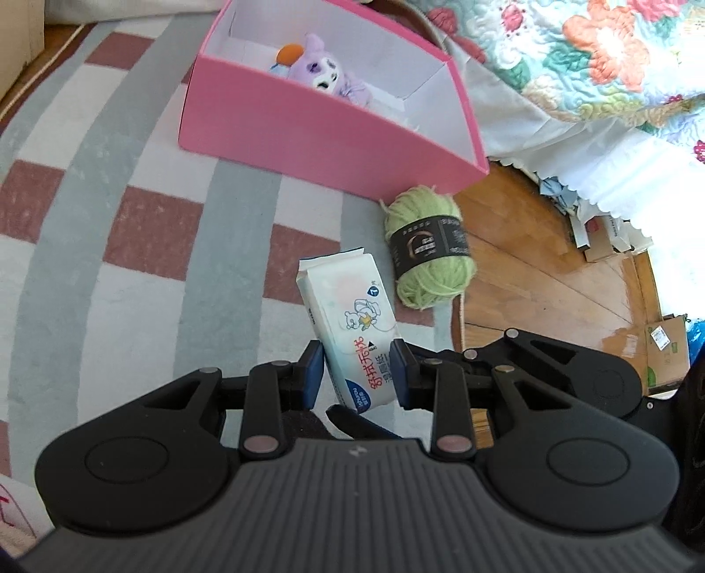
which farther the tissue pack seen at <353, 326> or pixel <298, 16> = pixel <298, 16>
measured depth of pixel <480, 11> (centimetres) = 29.3
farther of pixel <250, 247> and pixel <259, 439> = pixel <250, 247>
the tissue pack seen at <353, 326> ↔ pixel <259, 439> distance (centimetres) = 8.4
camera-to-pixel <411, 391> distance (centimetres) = 10.0
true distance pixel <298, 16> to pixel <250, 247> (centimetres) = 29.2
